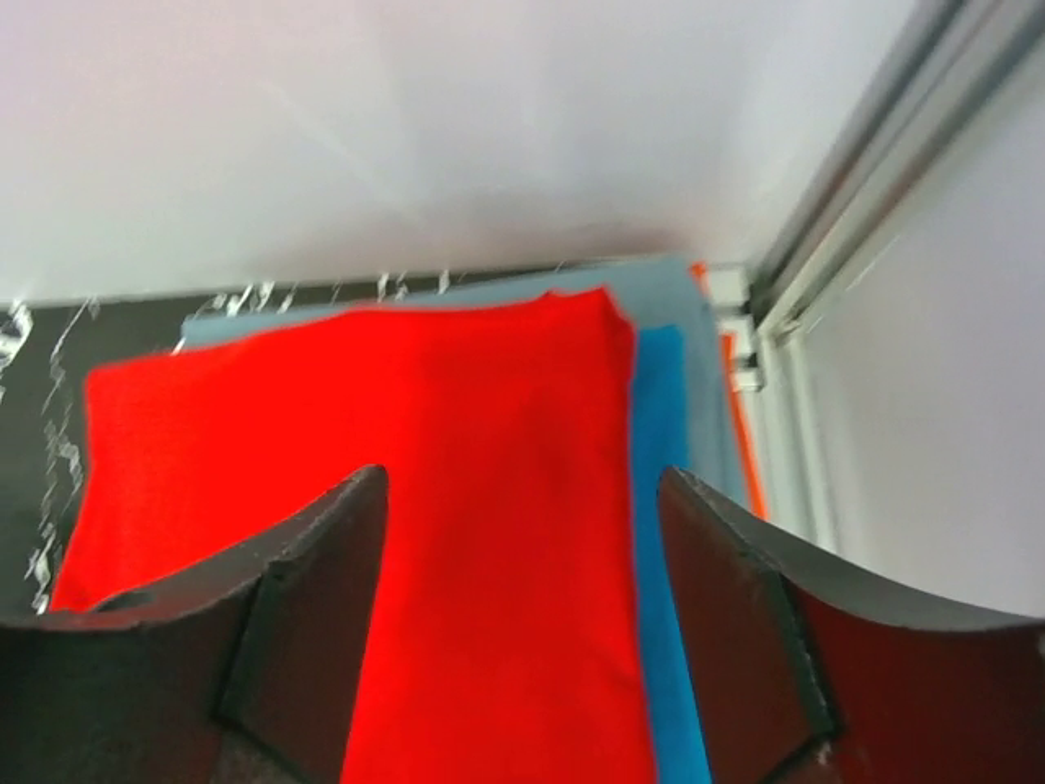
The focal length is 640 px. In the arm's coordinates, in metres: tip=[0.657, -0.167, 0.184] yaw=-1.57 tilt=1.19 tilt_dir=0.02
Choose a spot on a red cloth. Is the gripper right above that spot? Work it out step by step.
Red cloth: pixel (502, 677)
Where the gripper would land: (538, 529)
Offset right in the image ≈ -0.012 m
Offset up in the image ≈ -0.050 m
Image right, in the arm's axes = (cos(yaw), sin(yaw)) = (cos(-1.57), sin(-1.57)) = (0.001, -1.000)
Image up, in the arm's axes = (-sin(yaw), cos(yaw)) = (1.000, 0.001)
Move = offset right * image right + offset up * image up = -0.012 * (0.001, -1.000) + (-0.050) * (1.000, 0.001) = (-0.050, 0.012) m
Goal = tip + move = (0.657, -0.167) + (-0.050, 0.012) = (0.607, -0.155) m
Distance to move = sqrt((-0.050)^2 + 0.012^2) = 0.051 m
Lined up (within 0.02 m)? 0.051 >= 0.02, so no
